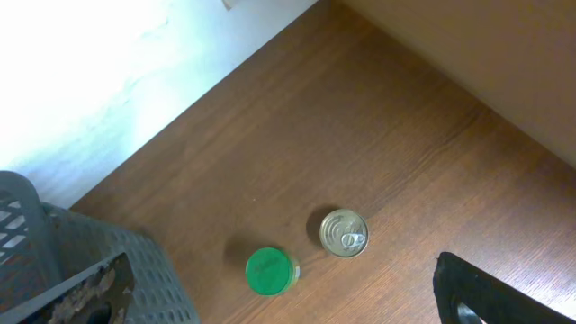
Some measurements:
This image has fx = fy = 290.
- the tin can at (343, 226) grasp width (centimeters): 7
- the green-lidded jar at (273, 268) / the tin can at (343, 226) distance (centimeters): 13
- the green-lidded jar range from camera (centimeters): 41
